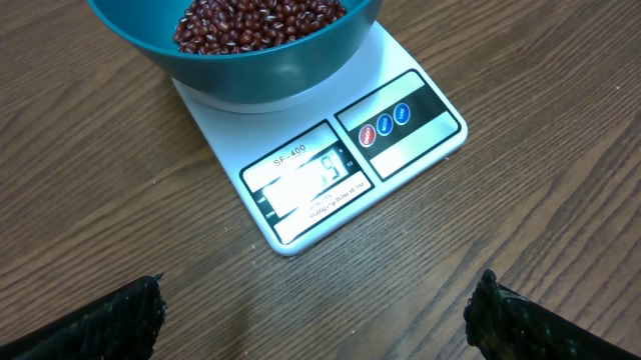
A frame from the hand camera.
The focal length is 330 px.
<question>Along the hand's own axes, what displacement gets it to the bowl at (265, 75)? (in m) A rough figure will do. Tell me briefly.</question>
<answer>0.02m left, 0.05m up and 0.08m forward in the hand's frame.</answer>
<question>Distance, please: fingertips to the scale at (322, 149). (in m) A rough figure will do. Tell me briefly.</question>
<answer>About 0.13m.</answer>
